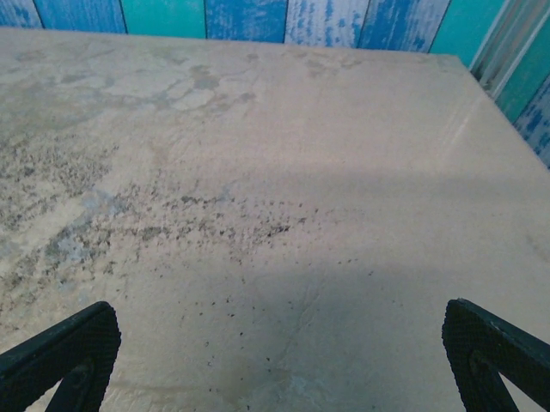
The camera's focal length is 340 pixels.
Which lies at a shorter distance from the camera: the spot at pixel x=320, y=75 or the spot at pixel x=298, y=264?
The spot at pixel x=298, y=264.
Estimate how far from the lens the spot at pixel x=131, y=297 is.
~187 millimeters.
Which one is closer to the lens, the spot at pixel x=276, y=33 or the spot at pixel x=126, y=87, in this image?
The spot at pixel x=126, y=87.
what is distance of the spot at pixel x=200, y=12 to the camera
~390 millimeters.
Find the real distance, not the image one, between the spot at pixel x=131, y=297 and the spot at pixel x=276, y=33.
~352 millimeters.
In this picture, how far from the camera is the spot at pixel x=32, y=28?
~377 millimeters.
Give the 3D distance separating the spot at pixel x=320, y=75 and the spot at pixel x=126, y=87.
~196 millimeters.
